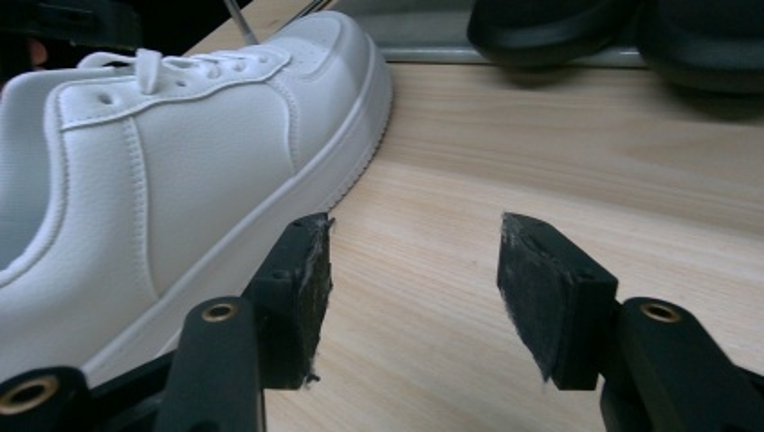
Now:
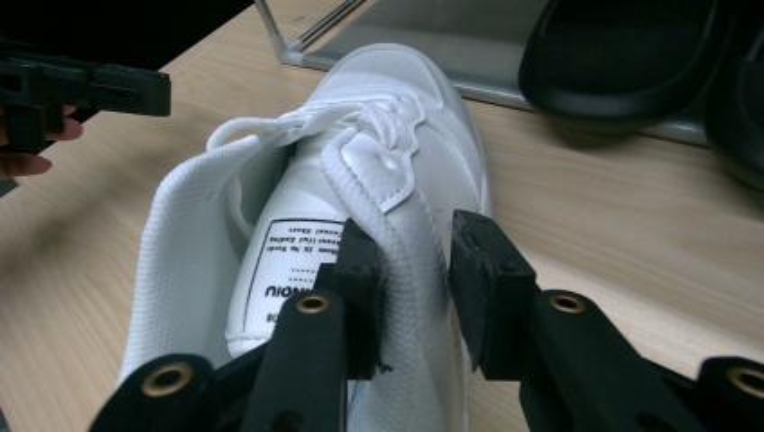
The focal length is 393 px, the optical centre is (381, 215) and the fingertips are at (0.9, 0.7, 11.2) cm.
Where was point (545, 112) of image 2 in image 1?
[491, 55]
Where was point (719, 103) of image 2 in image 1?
[645, 17]
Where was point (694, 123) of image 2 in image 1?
[630, 46]
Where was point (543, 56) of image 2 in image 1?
[487, 5]
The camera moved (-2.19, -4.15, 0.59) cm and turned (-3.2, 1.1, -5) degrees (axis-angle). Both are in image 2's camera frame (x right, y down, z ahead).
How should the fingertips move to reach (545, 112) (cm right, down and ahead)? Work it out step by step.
Match in image 1: (491, 55)
Lens distortion: small
Corrected for the turn = (491, 55) rotated by (3.2, -1.1, 5) degrees = (500, 40)
Shift in y = 40 − 112 = -72 px
Pixels from centre = 40 − 215 = -175 px
Depth = (focal length × move down − pixels from centre × move ahead) / shift = (393 × (-4.15) − (-175) × 0.59) / (-72) = (-1630.95 − (-103.25)) / (-72) = -1527.7 / (-72) = 21.2 cm
Right of the camera = (x − centre x) × depth / focal length = (545 − 381) × 21.2 / 393 = 8.8 cm
Down from the camera = (y − centre y) × depth / focal length = (112 − 215) × 21.2 / 393 = -5.6 cm
Offset = (right, down, depth) − fingertips = (8.8, -5.6, 21.2) − (0.9, 0.7, 11.2) = (7.9, -6.3, 10.0) cm
Would the fingertips close on that exact spot? no
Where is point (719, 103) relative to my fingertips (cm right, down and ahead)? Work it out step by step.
Match in image 1: (645, 17)
Lens distortion: small
Corrected for the turn = (645, 17) rotated by (3.2, -1.1, 5) degrees = (659, 16)
Shift in y = 16 − 103 = -87 px
Pixels from centre = 16 − 215 = -199 px
Depth = (focal length × move down − pixels from centre × move ahead) / shift = (393 × (-4.15) − (-199) × 0.59) / (-87) = (-1630.95 − (-117.41)) / (-87) = -1513.54 / (-87) = 17.4 cm
Right of the camera = (x − centre x) × depth / focal length = (719 − 381) × 17.4 / 393 = 15.0 cm
Down from the camera = (y − centre y) × depth / focal length = (103 − 215) × 17.4 / 393 = -5.0 cm
Offset = (right, down, depth) − fingertips = (15.0, -5.0, 17.4) − (0.9, 0.7, 11.2) = (14.1, -5.7, 6.2) cm
Would the fingertips close on that exact spot? no
